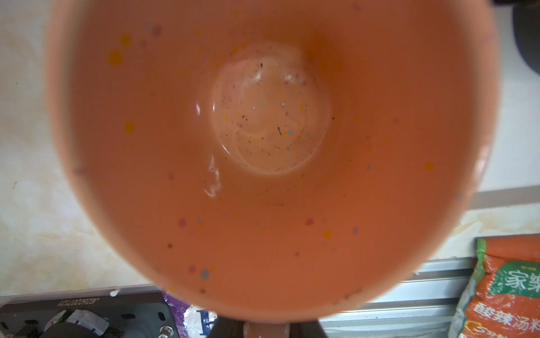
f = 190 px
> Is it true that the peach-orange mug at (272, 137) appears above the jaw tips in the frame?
Yes.
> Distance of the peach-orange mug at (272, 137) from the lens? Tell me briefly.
Roughly 123 mm from the viewpoint.
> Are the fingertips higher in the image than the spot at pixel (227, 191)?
No.
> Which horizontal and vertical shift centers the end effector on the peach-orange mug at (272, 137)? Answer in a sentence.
Correction is 4 mm right and 48 mm up.
